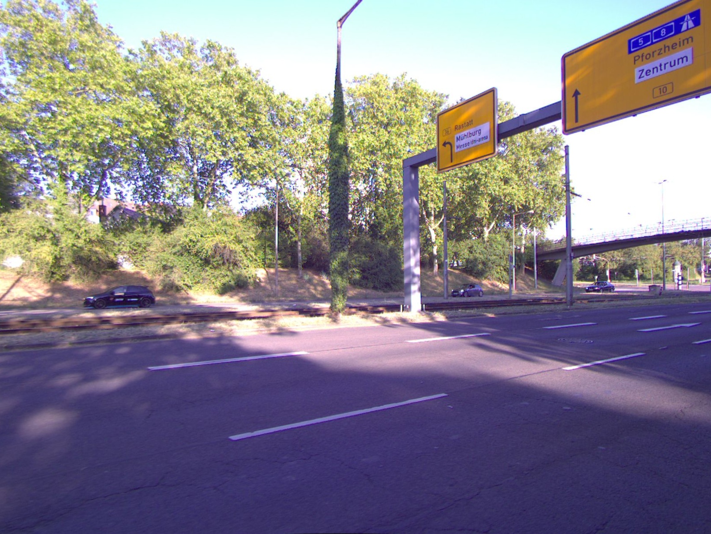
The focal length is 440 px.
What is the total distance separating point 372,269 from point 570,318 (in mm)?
31701

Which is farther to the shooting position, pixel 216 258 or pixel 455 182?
pixel 455 182

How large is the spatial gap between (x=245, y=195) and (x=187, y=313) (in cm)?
2669

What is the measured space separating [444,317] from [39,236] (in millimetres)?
30522

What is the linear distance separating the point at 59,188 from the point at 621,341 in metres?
36.3

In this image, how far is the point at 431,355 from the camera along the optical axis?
8.59m

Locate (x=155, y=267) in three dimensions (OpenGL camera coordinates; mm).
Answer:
(-16458, -23, -35554)

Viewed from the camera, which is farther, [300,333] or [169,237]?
[169,237]

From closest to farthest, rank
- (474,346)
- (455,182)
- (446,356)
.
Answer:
(446,356) < (474,346) < (455,182)

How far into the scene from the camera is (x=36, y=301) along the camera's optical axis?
2795cm

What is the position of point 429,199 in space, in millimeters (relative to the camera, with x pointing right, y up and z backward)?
(9543, 8367, -56828)

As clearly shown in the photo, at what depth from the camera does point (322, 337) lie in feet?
36.0

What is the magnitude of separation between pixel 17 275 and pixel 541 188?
209 feet

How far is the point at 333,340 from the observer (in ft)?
34.1

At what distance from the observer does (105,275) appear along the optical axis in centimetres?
3427

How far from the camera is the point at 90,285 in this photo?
32.2 m

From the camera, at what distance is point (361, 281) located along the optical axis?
153 feet

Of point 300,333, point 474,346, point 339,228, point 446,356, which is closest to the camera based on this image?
point 446,356

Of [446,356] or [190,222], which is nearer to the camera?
[446,356]

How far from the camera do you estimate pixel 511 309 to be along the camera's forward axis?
18985mm

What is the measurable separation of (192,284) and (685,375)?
34.7 meters

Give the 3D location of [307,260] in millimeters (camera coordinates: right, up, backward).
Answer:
(-5433, 647, -49547)

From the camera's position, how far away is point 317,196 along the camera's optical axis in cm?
4910
